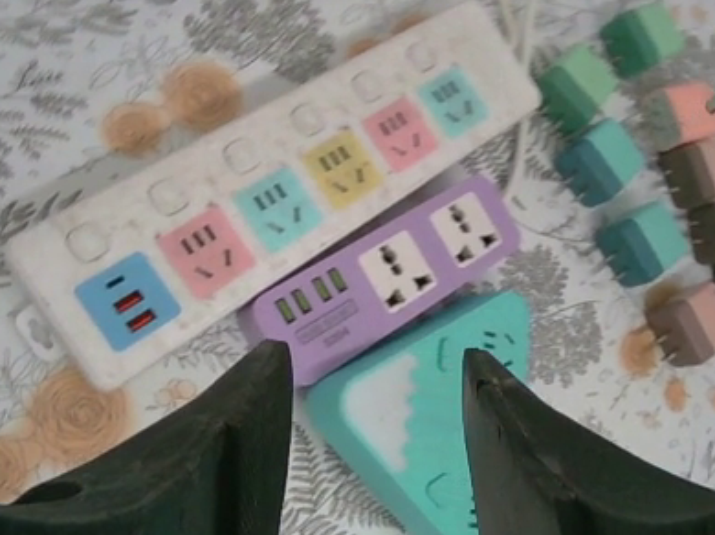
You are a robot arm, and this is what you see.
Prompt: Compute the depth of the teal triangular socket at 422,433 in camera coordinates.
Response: 34.3 centimetres.

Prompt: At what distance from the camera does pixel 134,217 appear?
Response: 32.6 centimetres.

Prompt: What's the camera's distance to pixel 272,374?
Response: 12.3 centimetres.

